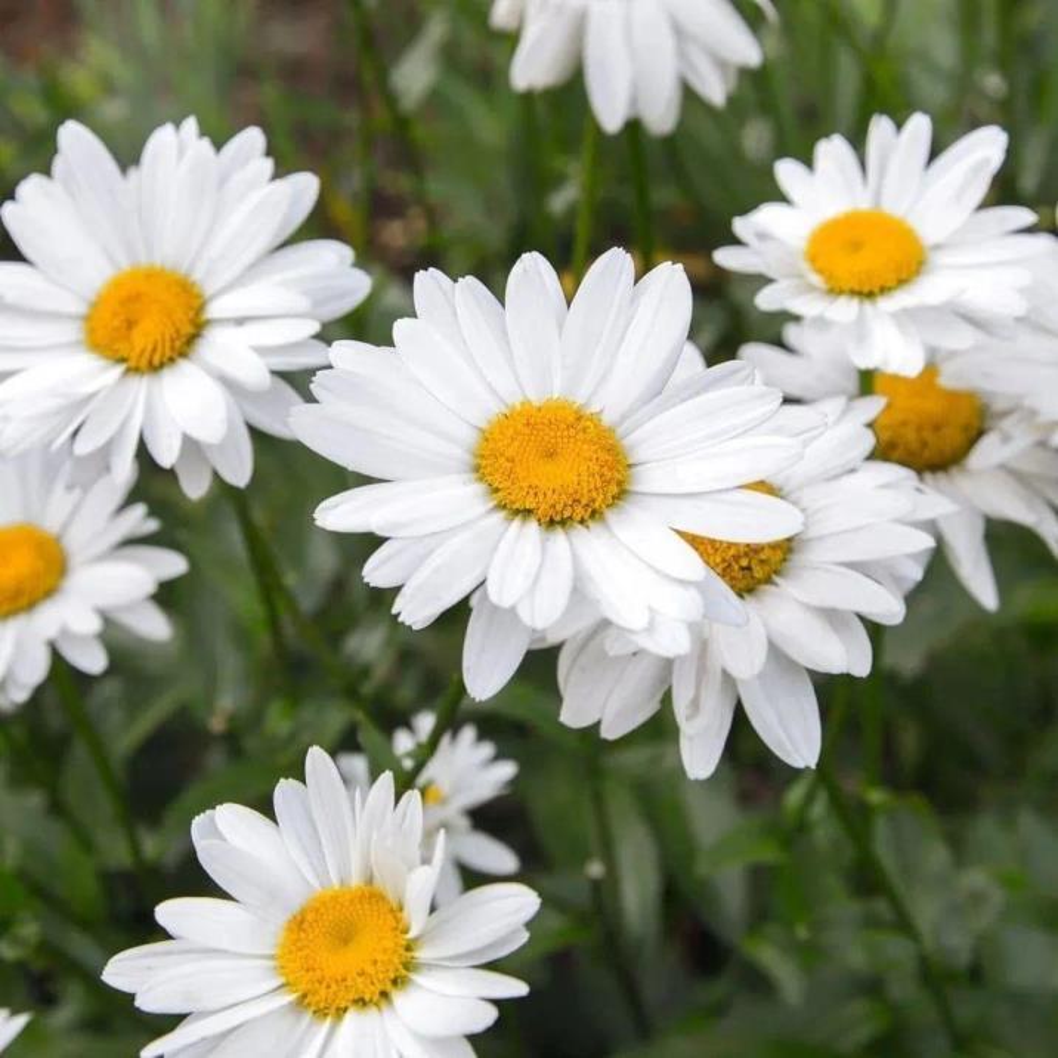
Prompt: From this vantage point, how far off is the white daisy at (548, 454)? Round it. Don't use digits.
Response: Thirty-four centimetres

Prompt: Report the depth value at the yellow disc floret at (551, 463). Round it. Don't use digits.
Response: Thirty-four centimetres

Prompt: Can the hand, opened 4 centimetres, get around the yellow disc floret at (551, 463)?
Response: Yes

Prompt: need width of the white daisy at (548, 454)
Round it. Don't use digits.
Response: Seven centimetres

